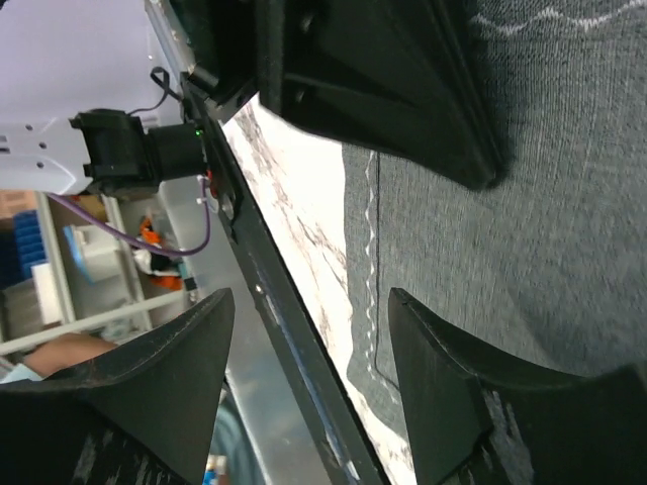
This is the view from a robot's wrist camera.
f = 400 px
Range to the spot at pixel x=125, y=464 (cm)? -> Somewhere near 7.0 centimeters.
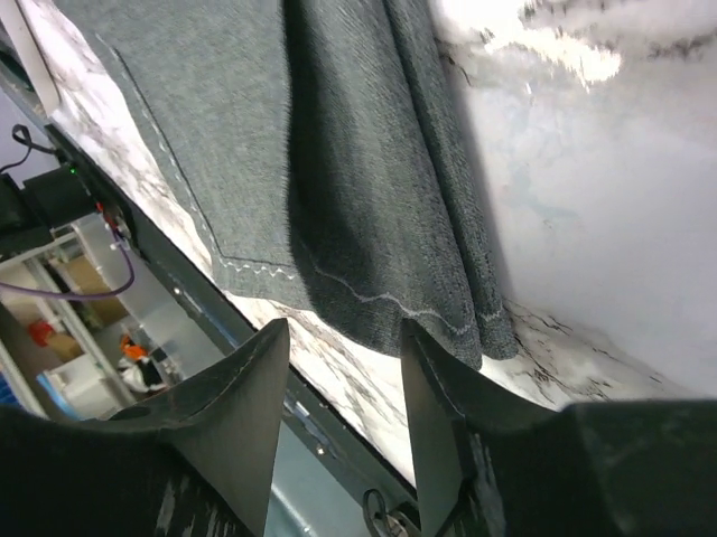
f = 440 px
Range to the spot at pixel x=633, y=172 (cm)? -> Somewhere near 10.0 centimeters.
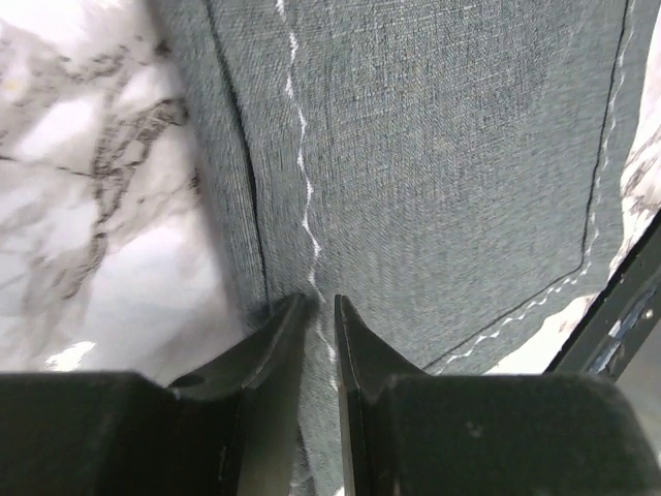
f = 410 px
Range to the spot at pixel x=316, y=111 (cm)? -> Somewhere near 13.3 centimeters.
